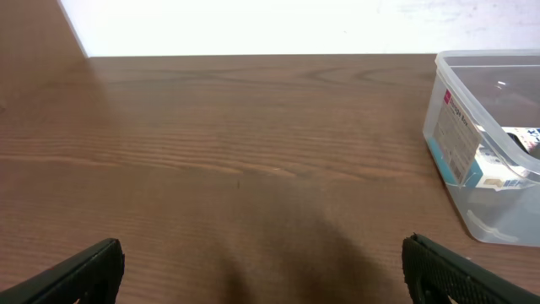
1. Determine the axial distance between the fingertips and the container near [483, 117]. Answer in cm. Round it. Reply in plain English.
Along where the gripper points, the separation between its tips and the container is 13 cm.
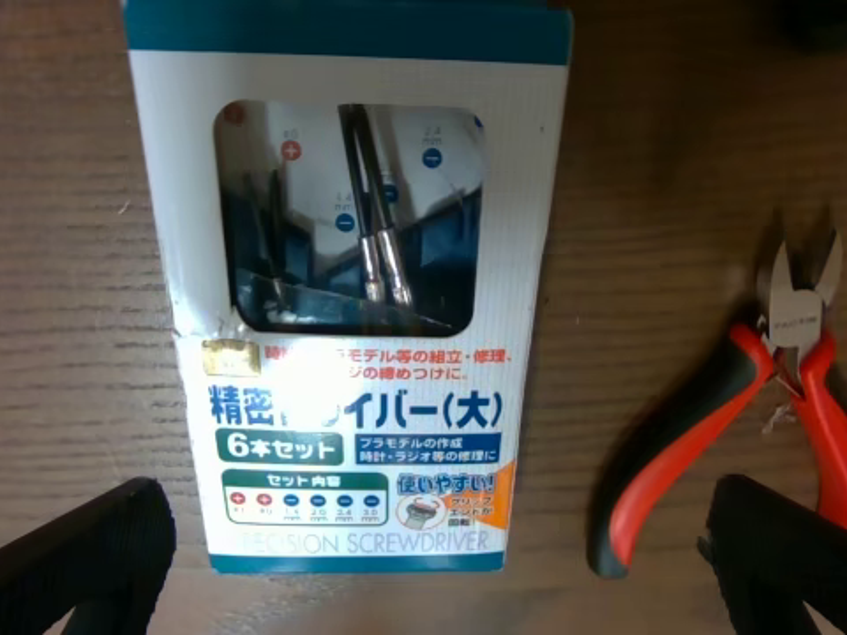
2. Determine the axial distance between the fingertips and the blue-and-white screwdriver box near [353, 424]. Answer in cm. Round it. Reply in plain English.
Along where the gripper points, the separation between its tips and the blue-and-white screwdriver box is 3 cm.
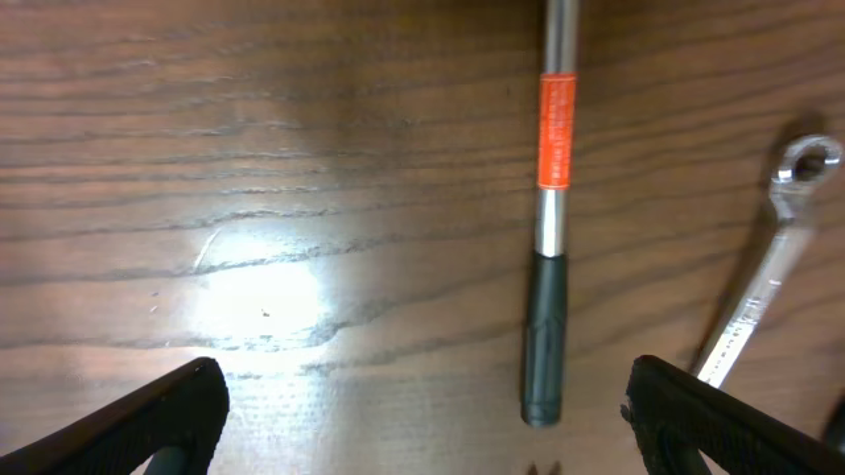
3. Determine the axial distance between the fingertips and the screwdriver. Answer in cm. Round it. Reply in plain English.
Along where the gripper points, the separation between its tips and the screwdriver is 6 cm.
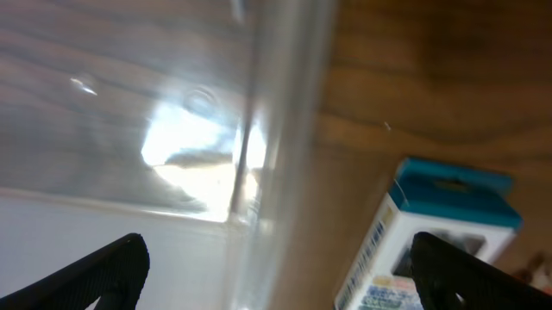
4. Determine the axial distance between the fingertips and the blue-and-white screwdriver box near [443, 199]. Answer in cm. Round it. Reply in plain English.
Along where the gripper points, the separation between its tips and the blue-and-white screwdriver box is 7 cm.
